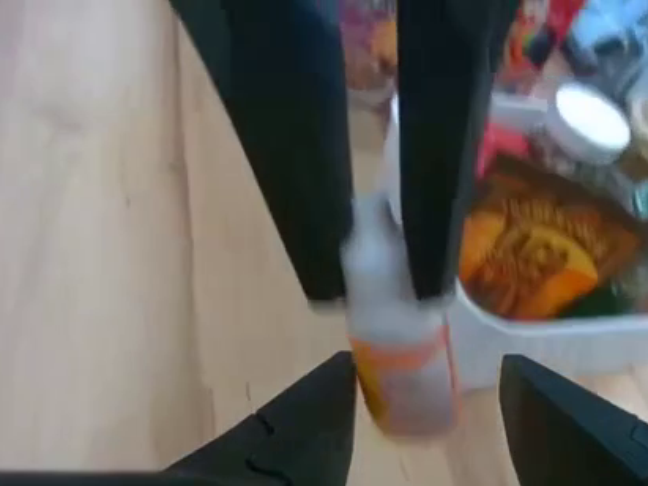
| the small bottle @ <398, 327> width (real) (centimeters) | 1.7 |
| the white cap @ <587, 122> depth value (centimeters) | 26.2 |
